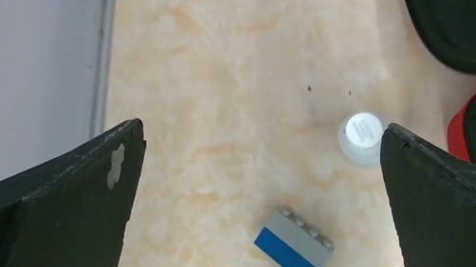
Operator check: the white bottle at pixel (361, 130) left or right of TCP? Tell me briefly.
Easy: right.
How far off is the white bottle at pixel (361, 130) from whoever took this picture? Answer in a sentence.
It's roughly 32 cm from the lens.
